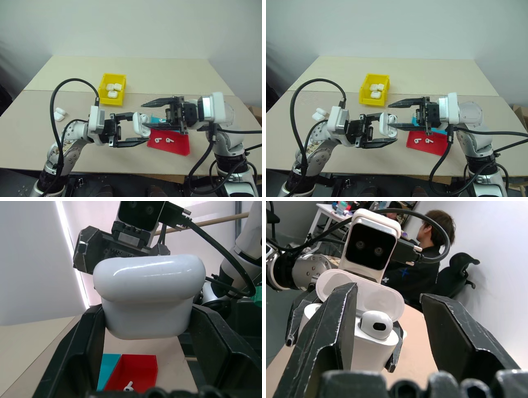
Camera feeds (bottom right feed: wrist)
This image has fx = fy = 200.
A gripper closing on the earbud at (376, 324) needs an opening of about 1.8 cm.
